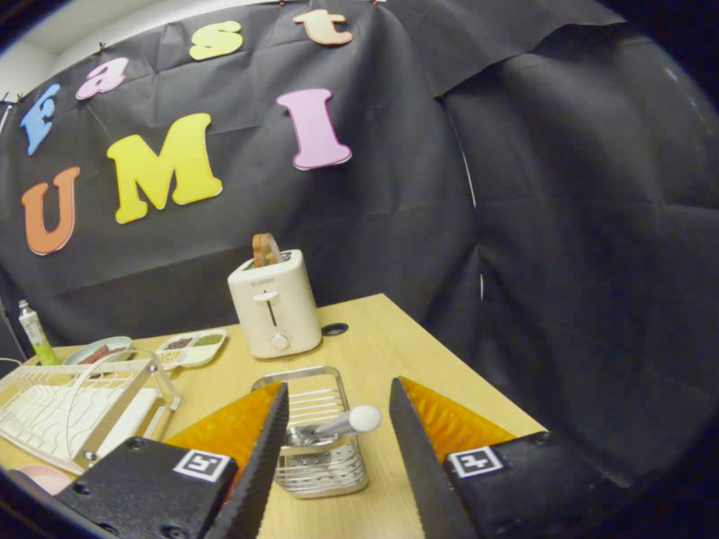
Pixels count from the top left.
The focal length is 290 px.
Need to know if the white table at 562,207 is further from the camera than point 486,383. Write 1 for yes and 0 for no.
No white table in this image.
